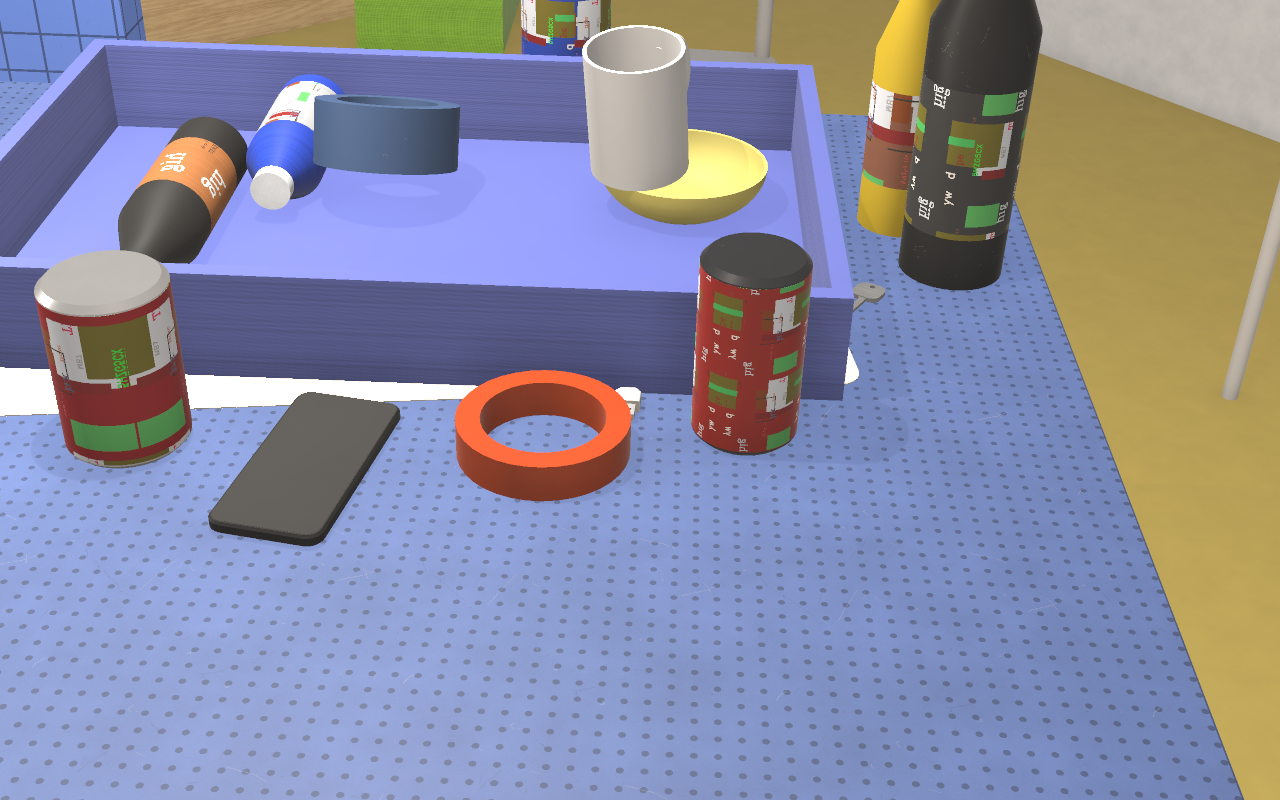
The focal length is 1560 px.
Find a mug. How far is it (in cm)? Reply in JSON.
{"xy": [637, 106], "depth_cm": 111.9}
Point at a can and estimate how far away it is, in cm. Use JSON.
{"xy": [115, 357], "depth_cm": 87.7}
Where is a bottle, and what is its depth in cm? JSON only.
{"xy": [288, 144], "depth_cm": 118.6}
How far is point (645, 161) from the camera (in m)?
1.148
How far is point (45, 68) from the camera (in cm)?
240.3
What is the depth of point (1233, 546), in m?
2.386
